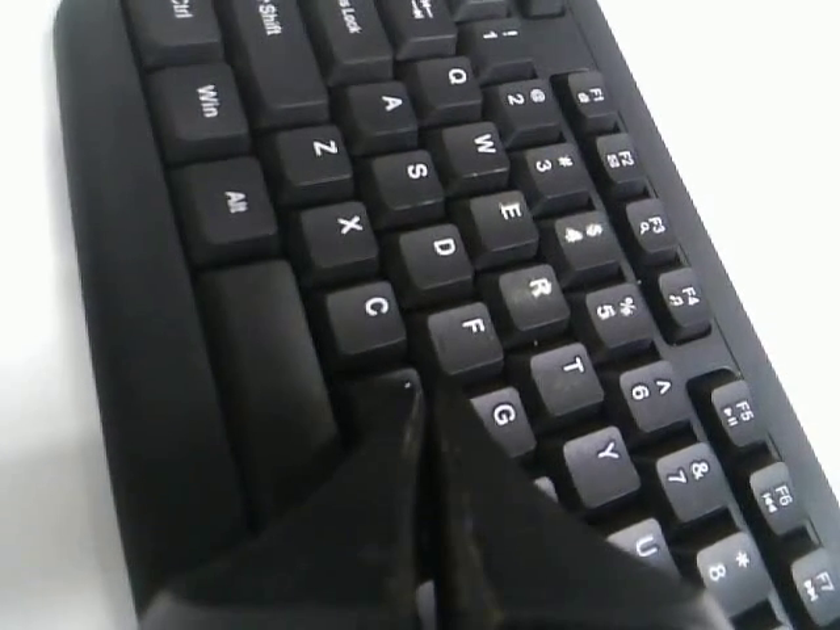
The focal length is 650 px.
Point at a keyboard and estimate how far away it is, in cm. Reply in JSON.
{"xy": [339, 197], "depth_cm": 14.2}
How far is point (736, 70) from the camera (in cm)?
22.8
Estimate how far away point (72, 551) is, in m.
0.119
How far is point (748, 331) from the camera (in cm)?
16.2
